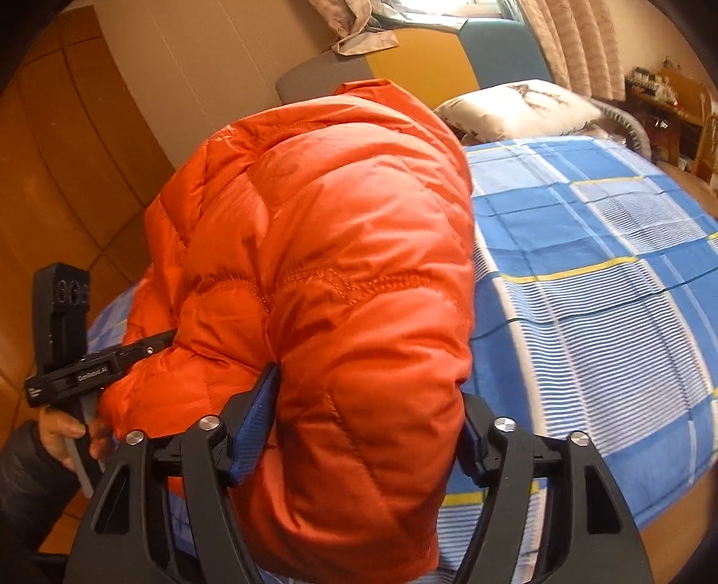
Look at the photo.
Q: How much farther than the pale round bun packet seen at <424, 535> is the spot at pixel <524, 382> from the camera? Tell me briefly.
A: No pale round bun packet in view, so I can't say.
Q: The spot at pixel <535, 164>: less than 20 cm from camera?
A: no
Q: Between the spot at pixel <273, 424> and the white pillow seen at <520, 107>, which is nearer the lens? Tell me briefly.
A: The spot at pixel <273, 424>.
